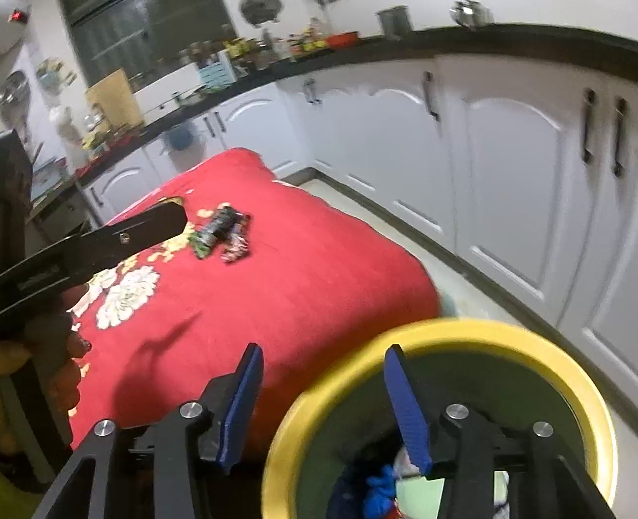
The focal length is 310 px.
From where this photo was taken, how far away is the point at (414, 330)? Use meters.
0.249 m.
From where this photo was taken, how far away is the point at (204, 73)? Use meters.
1.717 m.
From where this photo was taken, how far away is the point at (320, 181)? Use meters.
1.776 m.
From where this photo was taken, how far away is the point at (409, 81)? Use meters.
0.653 m.
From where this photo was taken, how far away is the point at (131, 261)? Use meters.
0.410 m.
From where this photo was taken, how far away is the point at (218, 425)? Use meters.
0.075 m.
